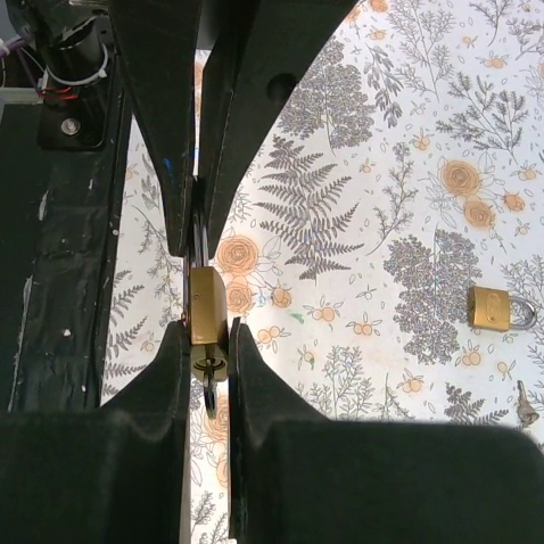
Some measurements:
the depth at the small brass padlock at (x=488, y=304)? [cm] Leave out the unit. 39.1
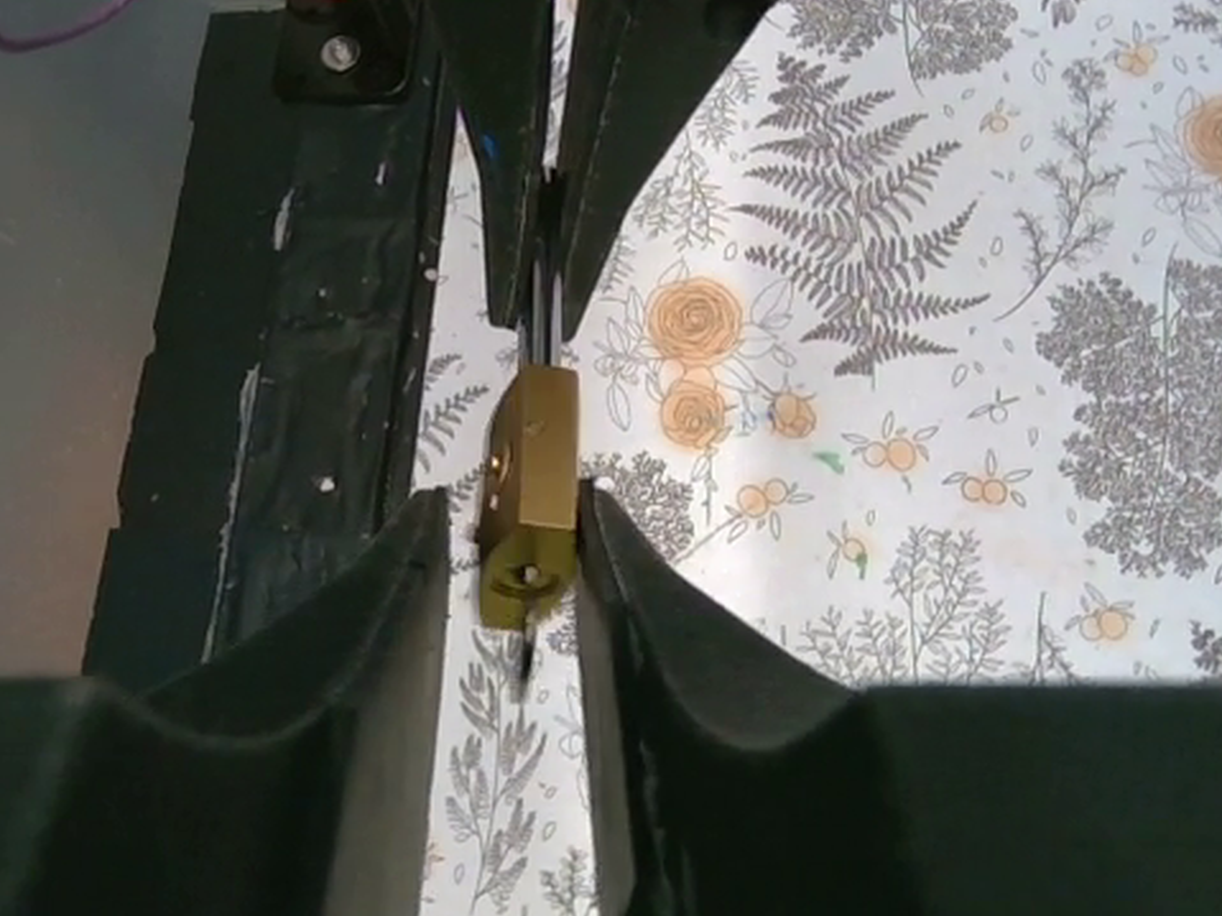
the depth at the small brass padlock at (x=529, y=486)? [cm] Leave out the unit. 12.8
